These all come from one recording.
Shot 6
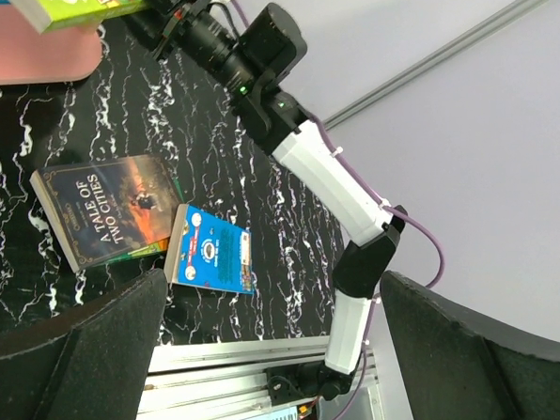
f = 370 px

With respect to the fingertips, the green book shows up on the left side of the frame.
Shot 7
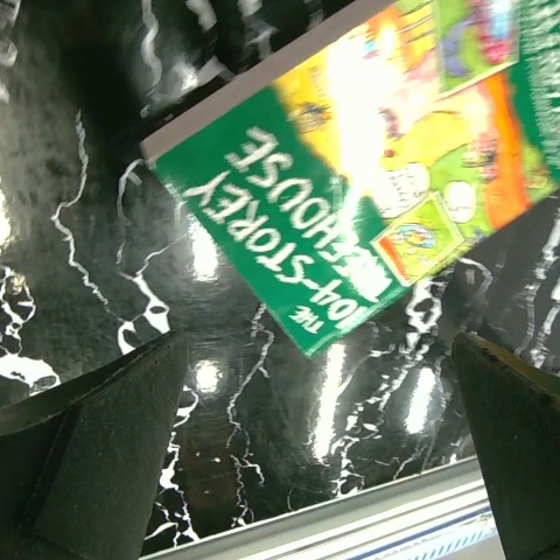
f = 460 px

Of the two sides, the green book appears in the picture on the right.
